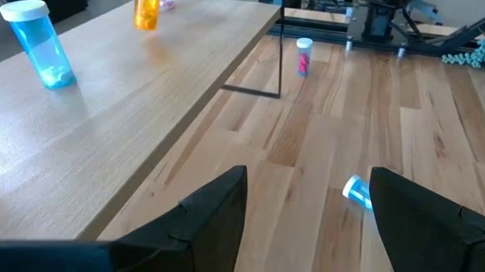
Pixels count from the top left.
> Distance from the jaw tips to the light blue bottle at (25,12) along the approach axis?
approx. 12.5 centimetres
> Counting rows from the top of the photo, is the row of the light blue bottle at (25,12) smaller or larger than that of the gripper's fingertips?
smaller
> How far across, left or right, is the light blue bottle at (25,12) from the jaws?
left: 18.9 centimetres
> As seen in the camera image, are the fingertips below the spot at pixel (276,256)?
no
